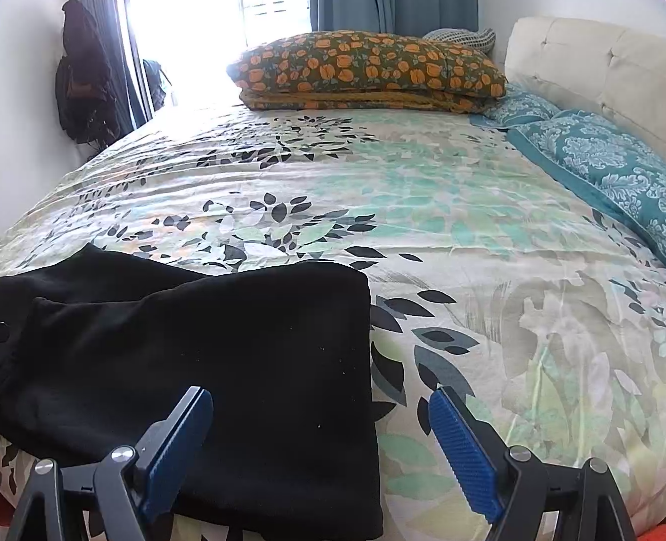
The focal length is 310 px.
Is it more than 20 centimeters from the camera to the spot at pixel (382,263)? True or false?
True.

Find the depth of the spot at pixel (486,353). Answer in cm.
Around 19.9 centimeters.

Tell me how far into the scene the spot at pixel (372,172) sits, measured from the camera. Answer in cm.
Around 49.4 centimeters.

